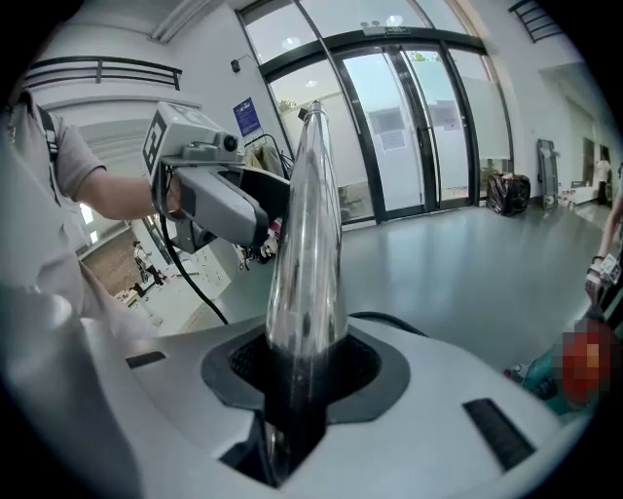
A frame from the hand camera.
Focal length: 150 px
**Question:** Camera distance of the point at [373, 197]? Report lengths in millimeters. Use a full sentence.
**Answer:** The distance between the lens and the point at [373, 197] is 1917 millimeters.

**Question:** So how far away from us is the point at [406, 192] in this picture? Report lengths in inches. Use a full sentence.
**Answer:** In this image, the depth of the point at [406, 192] is roughly 70.4 inches.

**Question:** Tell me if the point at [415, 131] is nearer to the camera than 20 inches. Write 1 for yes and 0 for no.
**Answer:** 0

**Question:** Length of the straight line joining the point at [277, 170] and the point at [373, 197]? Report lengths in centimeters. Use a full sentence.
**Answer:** A string stretched from the point at [277, 170] to the point at [373, 197] would measure 133.8 centimeters.

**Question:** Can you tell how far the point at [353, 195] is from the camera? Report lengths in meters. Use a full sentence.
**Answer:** The estimated depth of the point at [353, 195] from the camera is 2.015 meters.

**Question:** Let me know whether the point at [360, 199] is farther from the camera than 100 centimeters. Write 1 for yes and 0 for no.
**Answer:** 1

